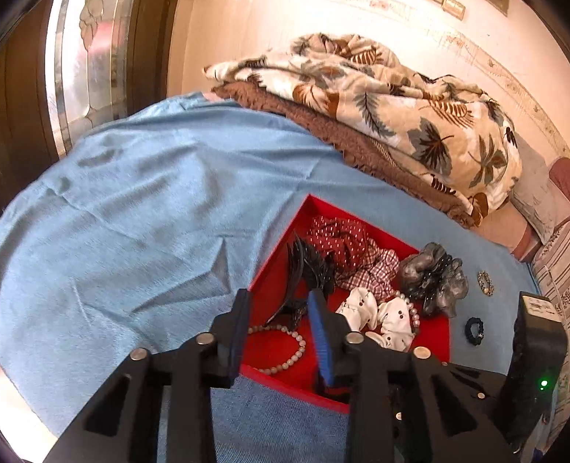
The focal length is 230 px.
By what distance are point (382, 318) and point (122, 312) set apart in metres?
0.25

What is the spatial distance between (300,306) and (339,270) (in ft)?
0.23

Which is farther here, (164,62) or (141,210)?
(164,62)

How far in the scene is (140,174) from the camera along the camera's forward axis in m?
0.29

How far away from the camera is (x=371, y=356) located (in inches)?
2.51

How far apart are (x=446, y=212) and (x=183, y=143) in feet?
2.15

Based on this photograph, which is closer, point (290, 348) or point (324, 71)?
point (290, 348)

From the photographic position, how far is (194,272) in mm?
215

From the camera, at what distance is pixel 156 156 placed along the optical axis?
12.48 inches

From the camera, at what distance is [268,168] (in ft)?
1.26

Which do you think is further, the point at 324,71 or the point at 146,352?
the point at 324,71

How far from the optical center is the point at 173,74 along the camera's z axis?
30.67 inches

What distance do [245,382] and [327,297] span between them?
11.1cm

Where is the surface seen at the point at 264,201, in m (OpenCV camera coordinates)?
(-0.029, -0.044, 0.323)

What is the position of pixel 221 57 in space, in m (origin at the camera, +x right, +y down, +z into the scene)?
(-0.270, -0.764, 0.738)

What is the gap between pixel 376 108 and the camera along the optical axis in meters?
0.43

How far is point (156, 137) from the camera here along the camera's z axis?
14.79 inches
